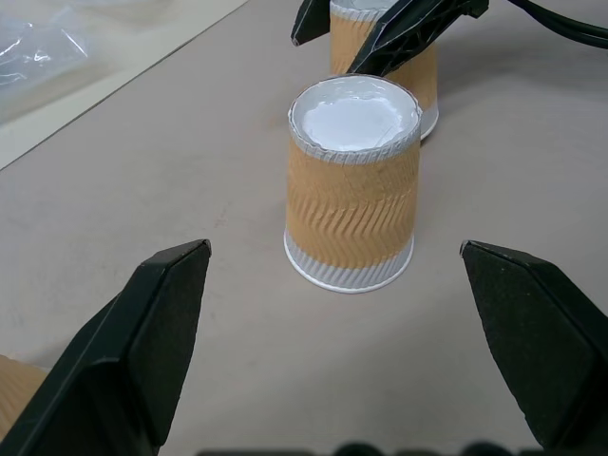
Find the gripped cup. Give the pixel, then the depth in cm.
418,80, 21.9 cm
